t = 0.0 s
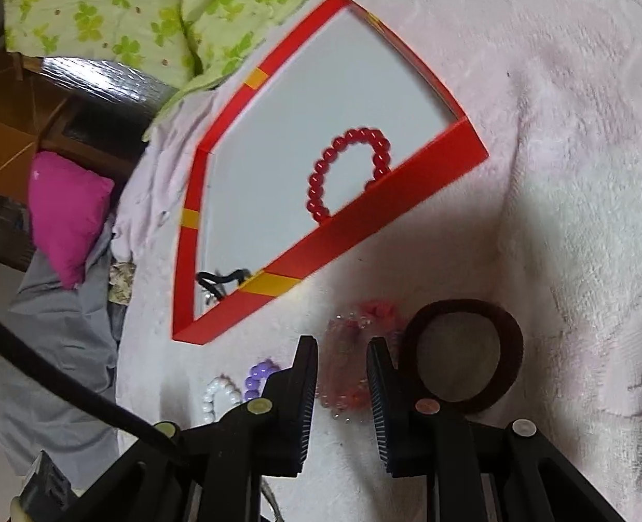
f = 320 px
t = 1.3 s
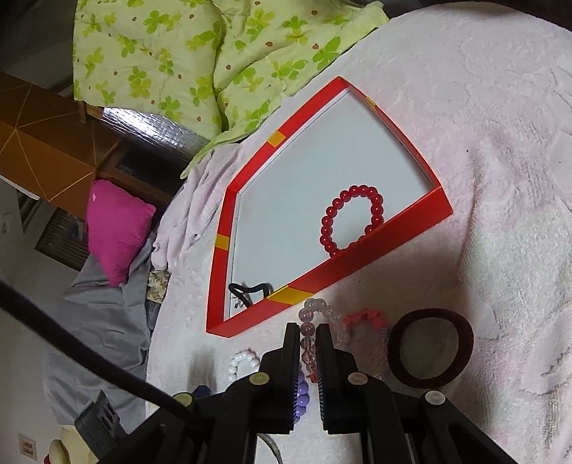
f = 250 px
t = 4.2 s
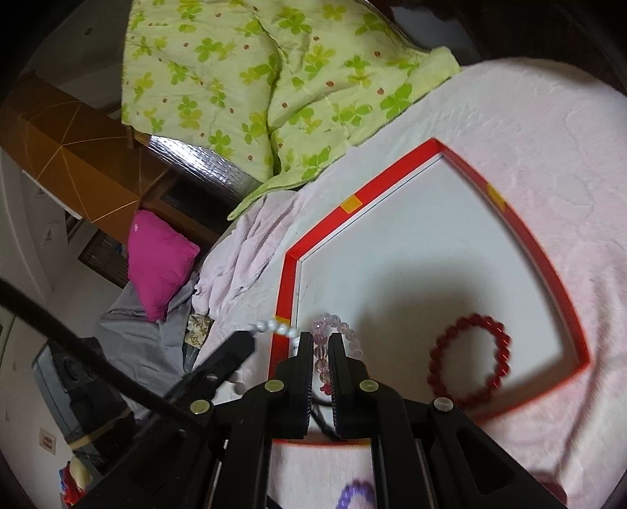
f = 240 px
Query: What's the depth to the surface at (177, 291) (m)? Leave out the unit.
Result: 0.795
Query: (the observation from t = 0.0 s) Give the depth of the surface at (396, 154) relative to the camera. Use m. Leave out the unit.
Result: 0.159
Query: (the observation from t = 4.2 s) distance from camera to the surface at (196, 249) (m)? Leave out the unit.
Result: 0.760
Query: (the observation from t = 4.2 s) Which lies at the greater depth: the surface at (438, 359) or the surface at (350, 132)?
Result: surface at (350, 132)
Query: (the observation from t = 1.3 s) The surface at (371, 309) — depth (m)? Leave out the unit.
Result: 0.150
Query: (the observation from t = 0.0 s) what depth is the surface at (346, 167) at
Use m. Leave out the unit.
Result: 0.184
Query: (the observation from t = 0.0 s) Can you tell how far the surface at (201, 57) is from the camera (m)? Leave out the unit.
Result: 0.687
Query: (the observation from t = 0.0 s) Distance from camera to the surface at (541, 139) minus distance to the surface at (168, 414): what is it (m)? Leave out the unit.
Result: -0.206
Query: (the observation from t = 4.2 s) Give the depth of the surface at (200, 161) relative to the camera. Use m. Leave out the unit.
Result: 0.861
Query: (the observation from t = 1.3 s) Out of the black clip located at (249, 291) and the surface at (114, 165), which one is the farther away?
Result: surface at (114, 165)
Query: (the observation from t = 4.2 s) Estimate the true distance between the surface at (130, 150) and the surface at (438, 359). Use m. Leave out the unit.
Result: 1.328
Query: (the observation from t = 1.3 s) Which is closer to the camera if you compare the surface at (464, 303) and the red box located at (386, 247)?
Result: surface at (464, 303)
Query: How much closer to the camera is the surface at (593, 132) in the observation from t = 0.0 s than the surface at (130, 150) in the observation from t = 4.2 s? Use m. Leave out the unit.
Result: 0.674
